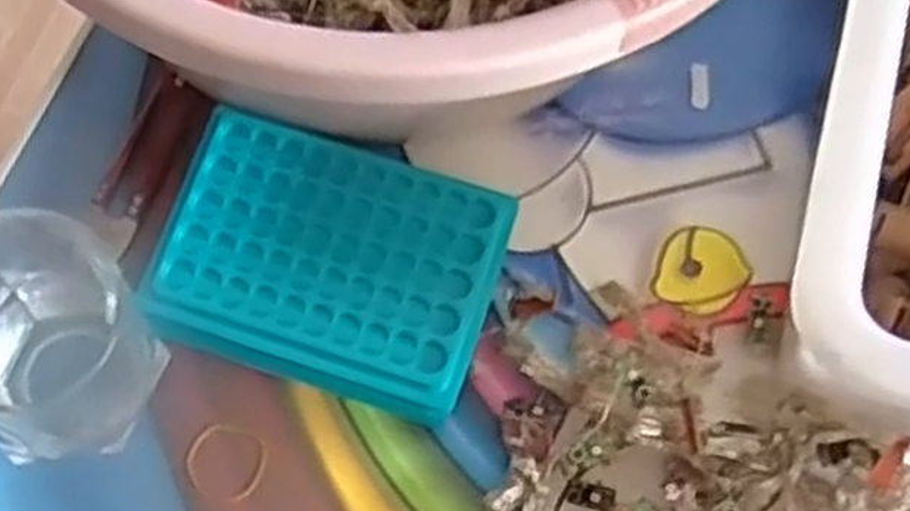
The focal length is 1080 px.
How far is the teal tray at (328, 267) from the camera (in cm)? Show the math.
Edge pixels: (170, 213), (486, 320)
True size ≈ 13.3 cm
Apparent size = √((486 − 170)² + (320 − 213)²) = 334 px
Distance from the camera = focal length × true size ÷ apparent size = 1080 × 13.3 ÷ 334 = 43.0 cm
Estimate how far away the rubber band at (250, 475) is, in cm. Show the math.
Edge pixels: (182, 463), (268, 463)
True size ≈ 3.5 cm
Apparent size = 268 − 182 = 86 px
Distance from the camera = focal length × true size ÷ apparent size = 1080 × 3.5 ÷ 86 = 44.0 cm
